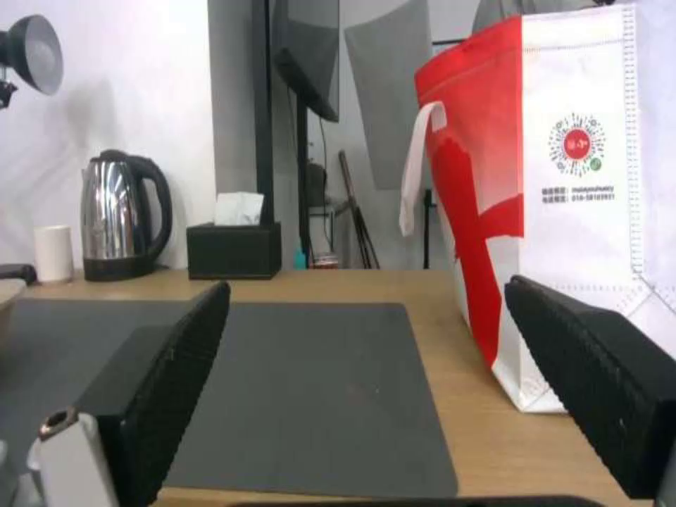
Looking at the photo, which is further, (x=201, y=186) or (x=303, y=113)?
(x=303, y=113)

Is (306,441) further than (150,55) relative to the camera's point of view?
No

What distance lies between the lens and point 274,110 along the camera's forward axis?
1.280 metres

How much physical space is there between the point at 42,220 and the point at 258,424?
1061 millimetres

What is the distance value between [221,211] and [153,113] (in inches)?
11.32

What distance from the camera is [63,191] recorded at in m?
0.977

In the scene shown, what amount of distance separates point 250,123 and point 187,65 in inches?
9.88

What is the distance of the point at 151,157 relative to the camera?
36.76 inches

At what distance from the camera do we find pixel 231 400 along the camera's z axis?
35.2cm

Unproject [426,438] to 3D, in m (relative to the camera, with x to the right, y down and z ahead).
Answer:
(0.076, 0.120, 0.298)

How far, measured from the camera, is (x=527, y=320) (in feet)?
0.373

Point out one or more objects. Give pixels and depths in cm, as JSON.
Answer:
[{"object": "boxy white takeout bag", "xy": [563, 205], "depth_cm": 31.7}]

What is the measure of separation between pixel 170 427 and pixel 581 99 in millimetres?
380

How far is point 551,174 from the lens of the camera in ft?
1.049

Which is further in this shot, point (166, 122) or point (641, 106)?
point (166, 122)

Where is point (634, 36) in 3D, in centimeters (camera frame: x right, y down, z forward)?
(26.6, -14.8, 30.7)

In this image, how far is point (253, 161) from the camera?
1.129 meters

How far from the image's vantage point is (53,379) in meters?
0.397
